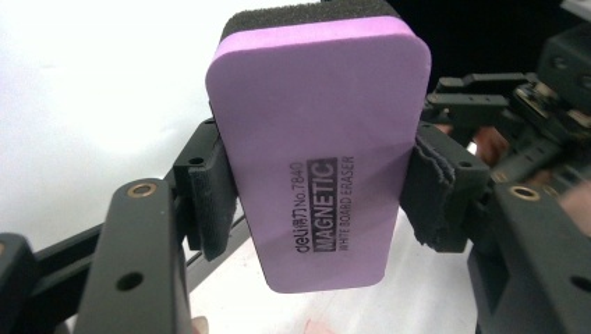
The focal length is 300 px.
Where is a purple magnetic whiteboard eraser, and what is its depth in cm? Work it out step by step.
Position in the image: (317, 149)
Edges: (227, 158), (414, 135)
Size in pixels = √((414 − 227)² + (158 − 135)²) = 188 px
Real size ≈ 5.5 cm
Distance from the camera = focal length × real size ÷ size in pixels = 300 × 5.5 ÷ 188 = 8.8 cm
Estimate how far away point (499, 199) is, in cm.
7.0
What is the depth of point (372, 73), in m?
0.075
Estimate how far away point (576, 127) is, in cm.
16.8
